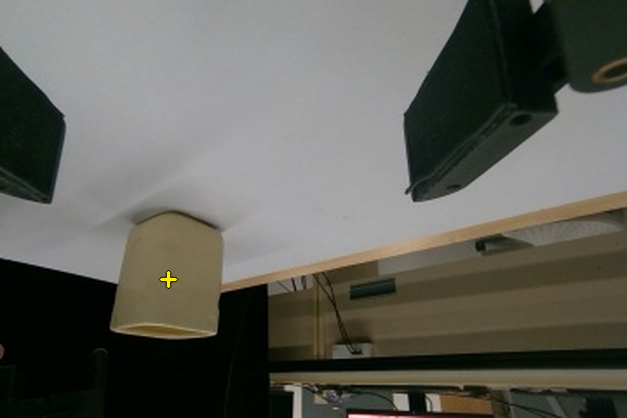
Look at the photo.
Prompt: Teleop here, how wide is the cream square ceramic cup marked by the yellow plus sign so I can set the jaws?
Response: 0.094 m

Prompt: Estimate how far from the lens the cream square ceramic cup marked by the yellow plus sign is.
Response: 0.330 m

